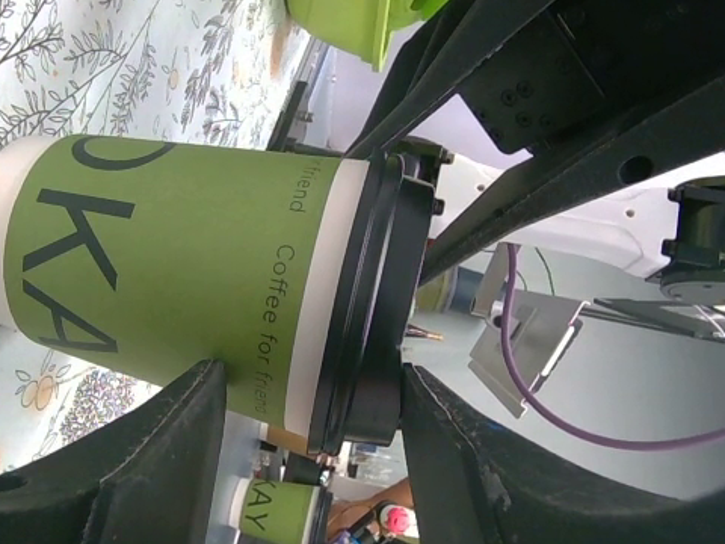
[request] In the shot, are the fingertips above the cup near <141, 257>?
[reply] no
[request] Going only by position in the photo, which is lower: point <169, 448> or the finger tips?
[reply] point <169, 448>
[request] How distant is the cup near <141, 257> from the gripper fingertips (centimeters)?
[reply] 5.1
